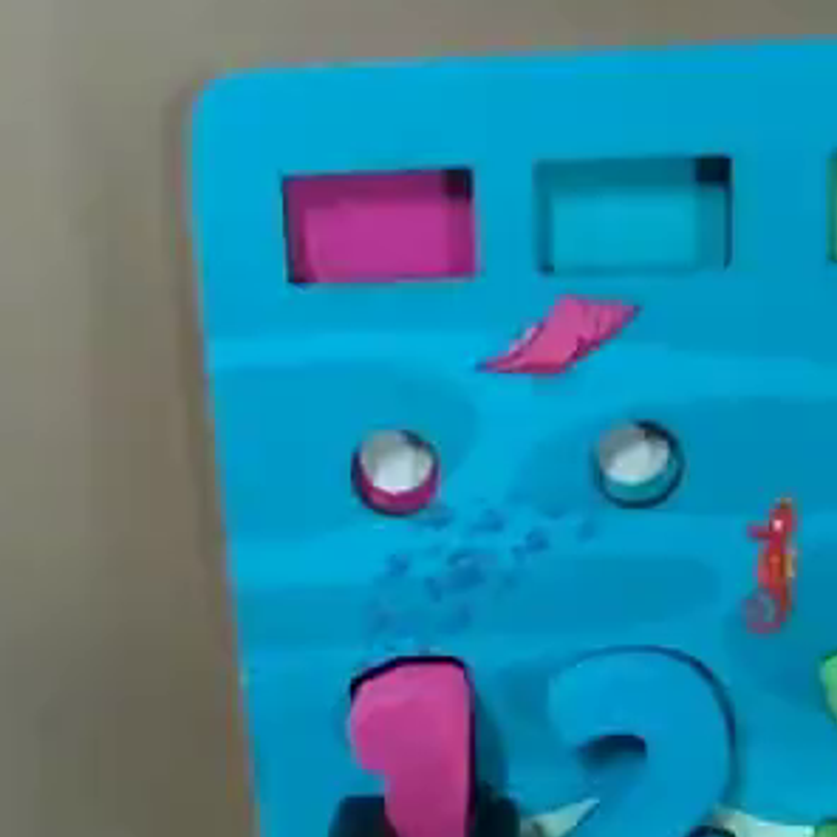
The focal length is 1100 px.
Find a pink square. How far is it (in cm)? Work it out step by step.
Pixel: (402, 224)
Endpoints: (290, 232), (470, 223)
Size in pixels = √((470 − 290)² + (232 − 223)²) = 180 px
Real size ≈ 2.4 cm
Distance = focal length × real size / size in pixels = 1100 × 2.4 / 180 = 14.7 cm
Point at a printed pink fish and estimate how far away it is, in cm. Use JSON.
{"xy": [578, 323], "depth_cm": 14.8}
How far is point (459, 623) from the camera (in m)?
0.157
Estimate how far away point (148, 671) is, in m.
0.167
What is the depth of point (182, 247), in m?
0.152
